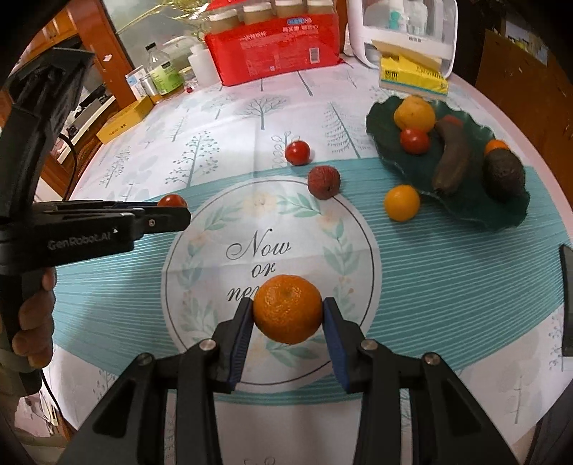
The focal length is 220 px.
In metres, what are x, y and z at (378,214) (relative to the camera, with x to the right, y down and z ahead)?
(0.083, -0.029, 0.185)

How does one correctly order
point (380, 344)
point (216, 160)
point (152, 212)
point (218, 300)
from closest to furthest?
1. point (380, 344)
2. point (152, 212)
3. point (218, 300)
4. point (216, 160)

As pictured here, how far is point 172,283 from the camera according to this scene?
0.615 ft

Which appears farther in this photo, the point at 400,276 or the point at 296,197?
the point at 296,197

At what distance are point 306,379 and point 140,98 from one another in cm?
75.4

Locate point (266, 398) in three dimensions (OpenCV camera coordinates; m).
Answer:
(-0.016, 0.112, 0.133)

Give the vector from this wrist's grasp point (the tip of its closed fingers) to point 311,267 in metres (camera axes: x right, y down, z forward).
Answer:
(0.018, -0.019, 0.045)

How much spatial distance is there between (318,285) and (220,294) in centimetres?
8.1

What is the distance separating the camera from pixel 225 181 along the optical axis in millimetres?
235

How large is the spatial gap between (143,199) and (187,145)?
11.0 centimetres

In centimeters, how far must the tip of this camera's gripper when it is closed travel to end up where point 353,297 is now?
5.6

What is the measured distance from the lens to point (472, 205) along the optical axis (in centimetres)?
16.4

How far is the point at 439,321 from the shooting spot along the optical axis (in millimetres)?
135

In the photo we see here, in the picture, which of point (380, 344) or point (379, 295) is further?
point (379, 295)

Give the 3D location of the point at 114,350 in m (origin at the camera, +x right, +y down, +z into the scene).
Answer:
(-0.189, 0.114, 0.162)

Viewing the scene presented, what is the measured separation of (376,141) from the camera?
191 mm

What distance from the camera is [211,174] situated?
0.804 feet

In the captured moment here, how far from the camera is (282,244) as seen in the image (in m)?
0.187

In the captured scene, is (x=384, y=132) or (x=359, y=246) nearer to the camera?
(x=359, y=246)

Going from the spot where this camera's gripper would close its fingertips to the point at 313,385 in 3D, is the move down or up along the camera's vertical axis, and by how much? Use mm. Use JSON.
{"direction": "down", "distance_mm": 63}

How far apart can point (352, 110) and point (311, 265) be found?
0.248 metres

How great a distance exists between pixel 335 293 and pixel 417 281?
70 millimetres

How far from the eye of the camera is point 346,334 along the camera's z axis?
0.084 m

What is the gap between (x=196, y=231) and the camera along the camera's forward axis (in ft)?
0.686

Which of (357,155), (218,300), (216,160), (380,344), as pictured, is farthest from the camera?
(216,160)

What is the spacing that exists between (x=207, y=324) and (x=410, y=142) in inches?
10.65

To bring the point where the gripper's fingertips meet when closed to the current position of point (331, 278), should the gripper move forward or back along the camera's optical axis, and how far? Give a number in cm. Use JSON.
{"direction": "forward", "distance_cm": 3.8}
